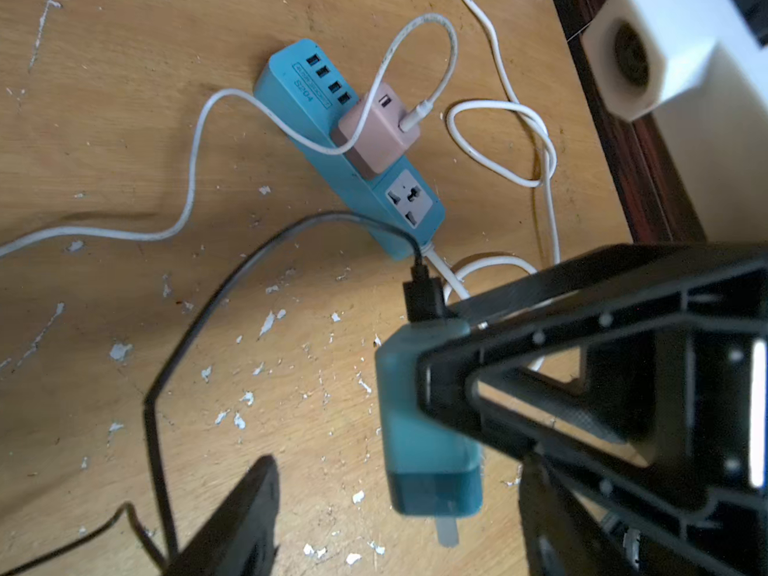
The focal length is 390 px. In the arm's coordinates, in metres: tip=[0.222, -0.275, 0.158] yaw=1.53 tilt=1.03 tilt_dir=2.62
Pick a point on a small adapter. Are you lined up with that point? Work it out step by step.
Small adapter: pixel (383, 145)
Going straight down, the gripper lands at: (218, 446)
Offset right in the picture ~ 0.054 m
Offset up in the picture ~ 0.159 m
Picture right, in the arm's axes = (cos(yaw), sin(yaw)) = (cos(1.53), sin(1.53)) = (0.041, 0.999)
Picture up, in the arm's axes = (-sin(yaw), cos(yaw)) = (-0.999, 0.041)
Move = offset right * picture right + offset up * picture up = 0.054 * (0.041, 0.999) + 0.159 * (-0.999, 0.041) = (-0.157, 0.060) m
Target = tip + move = (0.222, -0.275) + (-0.157, 0.060) = (0.065, -0.215) m
Distance to move = sqrt((-0.157)**2 + 0.060**2) = 0.168 m
Lined up (within 0.02 m)? 0.168 >= 0.02, so no
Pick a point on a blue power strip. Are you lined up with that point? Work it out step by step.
Blue power strip: pixel (305, 91)
Going straight down, the gripper lands at: (218, 446)
Offset right in the picture ~ 0.014 m
Offset up in the picture ~ 0.202 m
Picture right, in the arm's axes = (cos(yaw), sin(yaw)) = (cos(1.53), sin(1.53)) = (0.041, 0.999)
Picture up, in the arm's axes = (-sin(yaw), cos(yaw)) = (-0.999, 0.041)
Move = offset right * picture right + offset up * picture up = 0.014 * (0.041, 0.999) + 0.202 * (-0.999, 0.041) = (-0.201, 0.022) m
Target = tip + move = (0.222, -0.275) + (-0.201, 0.022) = (0.021, -0.253) m
Distance to move = sqrt((-0.201)**2 + 0.022**2) = 0.202 m
Lined up (within 0.02 m)? 0.202 >= 0.02, so no
